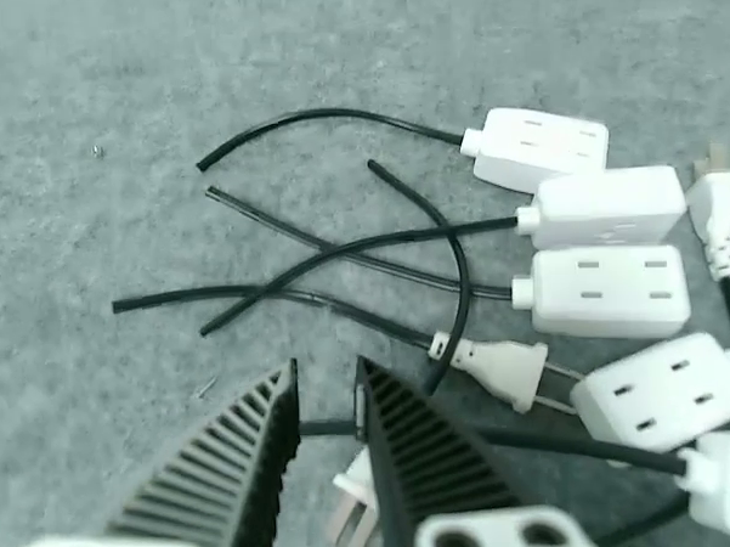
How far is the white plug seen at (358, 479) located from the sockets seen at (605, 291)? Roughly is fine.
95 millimetres

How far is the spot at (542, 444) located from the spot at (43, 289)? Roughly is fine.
170 millimetres

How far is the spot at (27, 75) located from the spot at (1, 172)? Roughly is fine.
47 millimetres

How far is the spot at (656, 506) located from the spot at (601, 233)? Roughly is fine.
84 millimetres

